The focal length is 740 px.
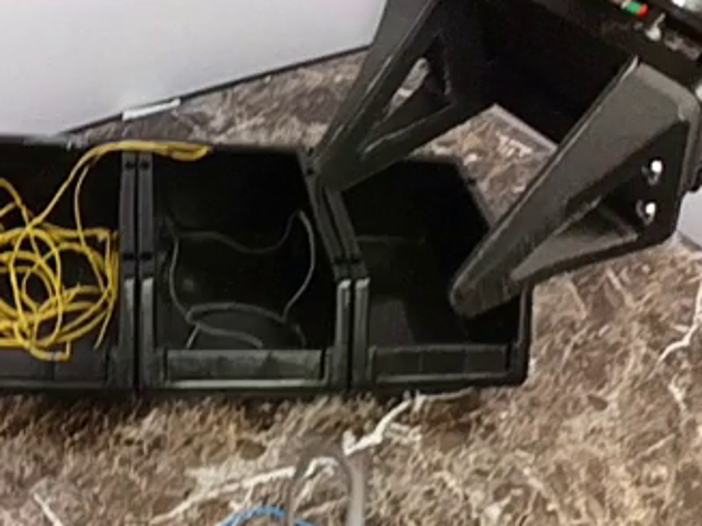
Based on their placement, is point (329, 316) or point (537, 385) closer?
point (329, 316)

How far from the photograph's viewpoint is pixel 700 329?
58.9 cm

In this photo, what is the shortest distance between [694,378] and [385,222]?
278 mm

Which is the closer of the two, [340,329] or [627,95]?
[627,95]

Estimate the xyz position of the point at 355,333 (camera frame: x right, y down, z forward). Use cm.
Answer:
(0.3, 4.1, 42.2)

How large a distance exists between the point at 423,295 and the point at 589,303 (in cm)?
14.6

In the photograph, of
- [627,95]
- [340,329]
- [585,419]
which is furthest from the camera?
[585,419]

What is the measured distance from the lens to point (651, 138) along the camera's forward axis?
0.563ft

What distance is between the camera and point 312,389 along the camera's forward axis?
42.1 centimetres

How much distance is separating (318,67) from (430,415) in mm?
468

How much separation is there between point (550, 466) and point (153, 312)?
262 mm

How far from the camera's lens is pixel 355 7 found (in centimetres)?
86.4

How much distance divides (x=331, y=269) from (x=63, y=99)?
34.7 cm

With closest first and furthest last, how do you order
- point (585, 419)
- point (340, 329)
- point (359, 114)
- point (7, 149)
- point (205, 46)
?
1. point (359, 114)
2. point (340, 329)
3. point (7, 149)
4. point (585, 419)
5. point (205, 46)

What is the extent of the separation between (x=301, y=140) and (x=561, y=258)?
50.6 centimetres

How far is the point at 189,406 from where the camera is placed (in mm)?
425

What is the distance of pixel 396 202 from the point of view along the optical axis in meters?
0.561

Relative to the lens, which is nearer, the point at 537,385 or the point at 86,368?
the point at 86,368

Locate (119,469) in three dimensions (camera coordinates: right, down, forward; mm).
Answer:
(-126, 114, 381)

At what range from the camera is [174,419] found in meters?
0.414

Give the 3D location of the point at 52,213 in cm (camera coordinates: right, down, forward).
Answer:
(-21.2, -3.4, 49.3)

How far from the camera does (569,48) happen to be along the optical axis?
0.201 metres

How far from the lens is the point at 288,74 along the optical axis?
770 mm
